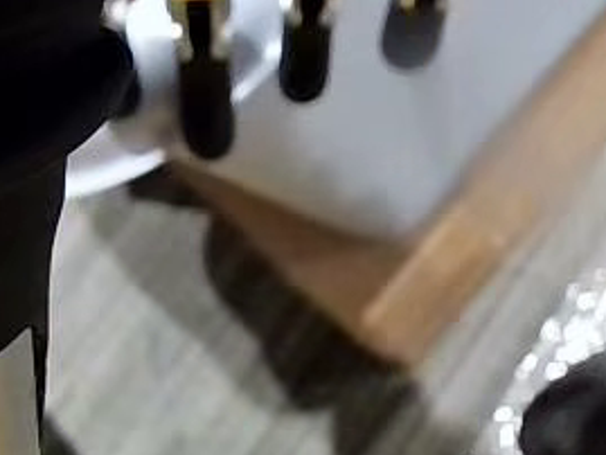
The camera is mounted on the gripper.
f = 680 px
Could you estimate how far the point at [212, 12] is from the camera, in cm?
Approximately 13cm.

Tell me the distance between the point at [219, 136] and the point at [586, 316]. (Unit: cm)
Approximately 47cm.

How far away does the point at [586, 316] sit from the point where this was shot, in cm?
Approximately 57cm.

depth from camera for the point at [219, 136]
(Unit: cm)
Approximately 18cm.

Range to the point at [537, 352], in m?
Approximately 0.57m.

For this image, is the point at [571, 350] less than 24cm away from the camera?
No.

